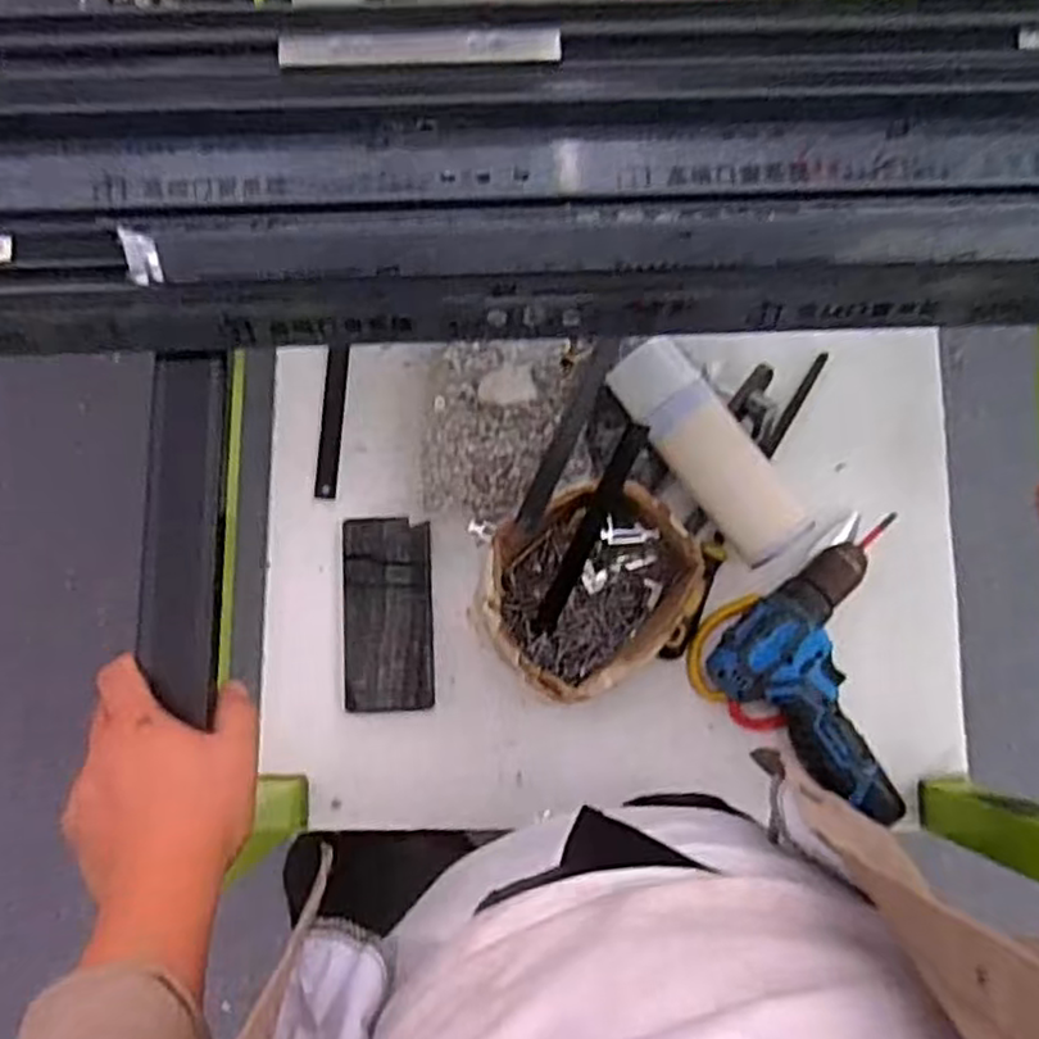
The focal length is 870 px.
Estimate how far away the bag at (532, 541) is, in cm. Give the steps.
Endpoints: (495, 650), (679, 521)
Real span ≈ 18.7 cm
Span in pixels = sqrt((679 - 495)^2 + (650 - 521)^2) = 225 px
Depth = focal length * real span / span in pixels = 870 * 18.7 / 225 = 72.3 cm
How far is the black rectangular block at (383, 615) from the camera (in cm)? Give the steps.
Endpoints: (386, 518), (389, 712)
Real span ≈ 17.0 cm
Span in pixels = sqrt((389 - 386)^2 + (712 - 518)^2) = 194 px
Depth = focal length * real span / span in pixels = 870 * 17.0 / 194 = 76.2 cm
